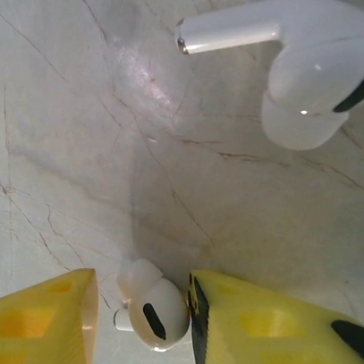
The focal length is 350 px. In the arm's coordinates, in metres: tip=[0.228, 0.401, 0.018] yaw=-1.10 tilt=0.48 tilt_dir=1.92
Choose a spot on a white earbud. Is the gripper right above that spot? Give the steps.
White earbud: at (156, 316)
Going straight down, the gripper lands at: (143, 287)
Error right in the picture ≈ 0.006 m
Error up in the picture ≈ -0.003 m
Picture right, in the arm's axes = (cos(yaw), sin(yaw)) = (cos(-1.10), sin(-1.10)) = (0.454, -0.891)
Picture up, in the arm's axes = (-sin(yaw), cos(yaw)) = (0.891, 0.454)
Move = error right * picture right + error up * picture up = 0.006 * (0.454, -0.891) + (-0.003) * (0.891, 0.454) = (0.000, -0.007) m
New position = tip + move = (0.228, 0.401) + (0.000, -0.007) = (0.228, 0.394) m
Distance to move = sqrt(0.000^2 + (-0.007)^2) = 0.007 m
Lined up (within 0.02 m)? 0.007 < 0.02, so yes
